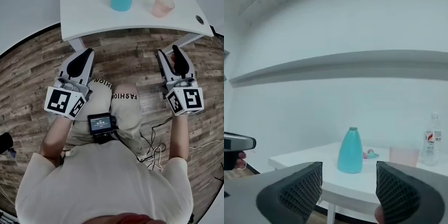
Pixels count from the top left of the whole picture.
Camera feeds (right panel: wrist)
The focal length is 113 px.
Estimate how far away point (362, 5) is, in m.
0.913
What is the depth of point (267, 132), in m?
1.235
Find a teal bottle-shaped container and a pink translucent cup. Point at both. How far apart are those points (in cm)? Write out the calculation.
Teal bottle-shaped container: pixel (350, 150), depth ≈ 32.9 cm
Pink translucent cup: pixel (403, 156), depth ≈ 25.5 cm
Difference across the image ≈ 13.0 cm
Depth difference = 32.9 - 25.5 = 7.4 cm
Straight-line distance = √(difference across the image² + depth difference²) = √(13.0² + 7.4²) = 15.0 cm
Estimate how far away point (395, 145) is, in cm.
77.5
